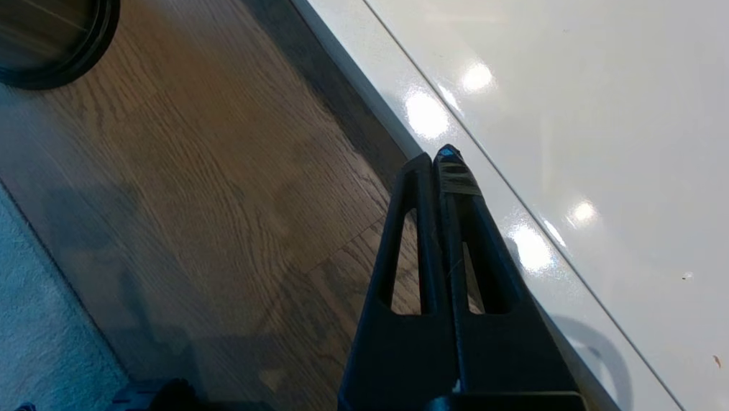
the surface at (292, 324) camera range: 23.9 inches
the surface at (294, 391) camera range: 23.9 inches
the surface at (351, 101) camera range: 23.4 inches
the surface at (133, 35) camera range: 24.9 inches
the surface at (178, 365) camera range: 24.6 inches
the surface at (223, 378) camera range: 24.3 inches
